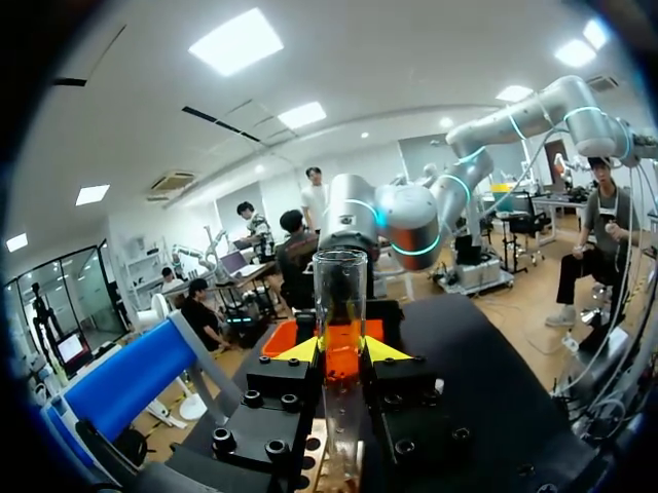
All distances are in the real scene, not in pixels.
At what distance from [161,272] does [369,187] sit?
410.3 centimetres

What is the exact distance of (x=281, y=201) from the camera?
207.59 inches

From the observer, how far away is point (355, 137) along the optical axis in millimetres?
3931

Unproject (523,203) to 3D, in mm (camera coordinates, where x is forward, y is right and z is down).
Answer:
(2116, 2501, -724)

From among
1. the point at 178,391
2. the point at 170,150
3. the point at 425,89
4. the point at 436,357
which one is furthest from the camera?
the point at 425,89

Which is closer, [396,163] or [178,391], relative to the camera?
[178,391]

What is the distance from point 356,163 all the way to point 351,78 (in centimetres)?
286.6

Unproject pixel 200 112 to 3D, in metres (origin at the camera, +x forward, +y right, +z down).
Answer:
(1.617, -1.505, -1.573)

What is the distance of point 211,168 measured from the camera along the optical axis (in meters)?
3.379

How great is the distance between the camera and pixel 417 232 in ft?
1.134

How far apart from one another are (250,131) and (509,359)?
137.84 inches

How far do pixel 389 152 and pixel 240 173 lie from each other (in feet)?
11.176

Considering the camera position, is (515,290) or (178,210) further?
(178,210)

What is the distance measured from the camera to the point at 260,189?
5.276 metres

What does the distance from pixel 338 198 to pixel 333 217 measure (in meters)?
0.049

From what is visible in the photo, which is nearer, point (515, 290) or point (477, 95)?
point (515, 290)

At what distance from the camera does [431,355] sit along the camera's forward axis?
0.413m

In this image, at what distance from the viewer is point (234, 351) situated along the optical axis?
2028 mm

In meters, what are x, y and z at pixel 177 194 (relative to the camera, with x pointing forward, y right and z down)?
(3.732, -3.615, -1.393)

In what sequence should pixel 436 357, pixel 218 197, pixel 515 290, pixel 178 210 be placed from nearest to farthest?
pixel 436 357, pixel 515 290, pixel 178 210, pixel 218 197

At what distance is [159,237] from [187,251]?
267.5 centimetres

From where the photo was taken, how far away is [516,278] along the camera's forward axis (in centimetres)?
186.0

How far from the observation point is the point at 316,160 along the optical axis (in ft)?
16.030
